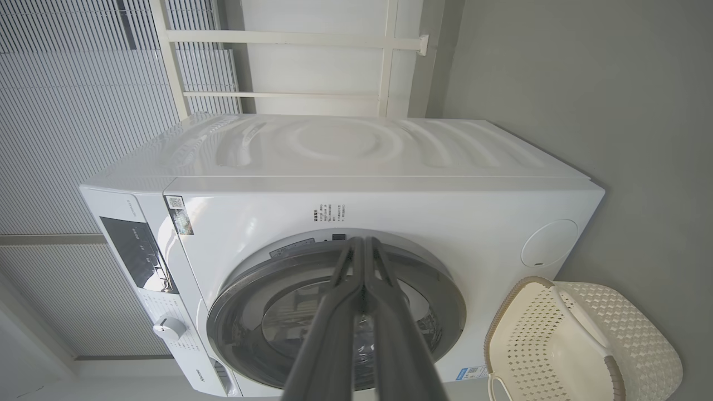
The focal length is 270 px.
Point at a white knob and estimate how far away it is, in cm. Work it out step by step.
Location: (169, 329)
Edge pixels: (159, 319), (179, 337)
Size in pixels = √((179 - 159)² + (337 - 319)²) = 27 px
True size ≈ 5.4 cm
Depth = focal length · true size / size in pixels = 270 · 5.4 / 27 = 54.0 cm
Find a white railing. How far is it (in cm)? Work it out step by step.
Location: (387, 42)
Edge pixels: (163, 59), (391, 59)
Size in pixels = 391 - 163 = 228 px
True size ≈ 89.0 cm
Depth = focal length · true size / size in pixels = 270 · 89.0 / 228 = 105.4 cm
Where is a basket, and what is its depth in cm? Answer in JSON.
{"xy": [550, 361], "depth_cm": 58.0}
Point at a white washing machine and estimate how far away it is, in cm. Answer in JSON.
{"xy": [229, 208], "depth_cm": 39.8}
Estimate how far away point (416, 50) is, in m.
1.142
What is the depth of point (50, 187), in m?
1.376
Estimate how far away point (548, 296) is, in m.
0.503
